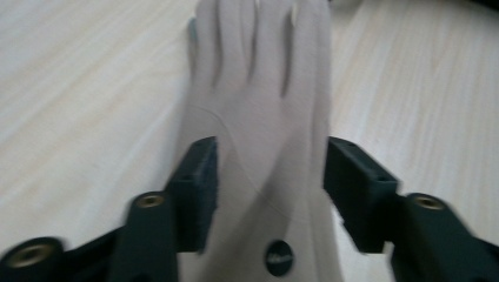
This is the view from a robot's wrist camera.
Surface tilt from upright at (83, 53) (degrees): 90°
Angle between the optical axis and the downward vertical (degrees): 25°
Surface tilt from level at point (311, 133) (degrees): 8°
